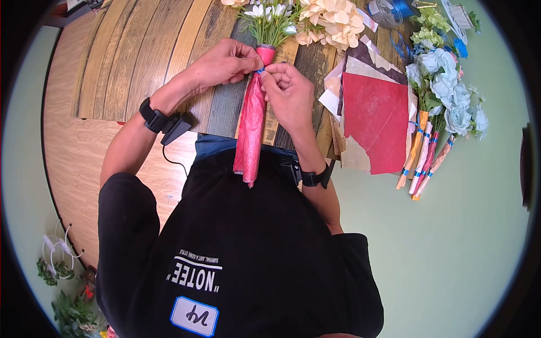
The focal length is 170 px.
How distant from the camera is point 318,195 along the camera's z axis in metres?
0.34

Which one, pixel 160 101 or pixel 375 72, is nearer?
pixel 160 101

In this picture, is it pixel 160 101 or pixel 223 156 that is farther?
pixel 223 156

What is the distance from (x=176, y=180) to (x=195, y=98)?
91.0 centimetres

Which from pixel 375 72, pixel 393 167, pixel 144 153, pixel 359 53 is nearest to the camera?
pixel 144 153

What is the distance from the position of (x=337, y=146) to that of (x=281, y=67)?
0.694ft

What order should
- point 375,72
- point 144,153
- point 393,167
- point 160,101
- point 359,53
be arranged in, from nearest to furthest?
point 160,101
point 144,153
point 359,53
point 375,72
point 393,167

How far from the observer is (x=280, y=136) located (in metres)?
0.34

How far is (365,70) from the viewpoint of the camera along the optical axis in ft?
1.03

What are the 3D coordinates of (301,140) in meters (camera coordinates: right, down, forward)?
(0.054, -0.044, 0.285)

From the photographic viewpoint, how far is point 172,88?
0.20 meters

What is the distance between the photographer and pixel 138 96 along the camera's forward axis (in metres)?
0.26

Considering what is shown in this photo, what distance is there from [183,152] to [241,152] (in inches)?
31.77

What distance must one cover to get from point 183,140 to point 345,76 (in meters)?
0.92

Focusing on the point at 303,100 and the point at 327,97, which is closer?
the point at 303,100

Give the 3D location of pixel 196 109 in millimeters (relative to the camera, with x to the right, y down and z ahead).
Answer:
(-136, -108, 295)

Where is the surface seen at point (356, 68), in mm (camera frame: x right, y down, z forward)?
(198, -222, 311)

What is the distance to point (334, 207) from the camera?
357mm

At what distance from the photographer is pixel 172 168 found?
1006mm

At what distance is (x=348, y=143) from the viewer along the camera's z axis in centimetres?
37.4

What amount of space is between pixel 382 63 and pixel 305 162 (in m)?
0.35

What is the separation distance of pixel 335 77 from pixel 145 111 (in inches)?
14.19

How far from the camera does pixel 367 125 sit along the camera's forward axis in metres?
0.37
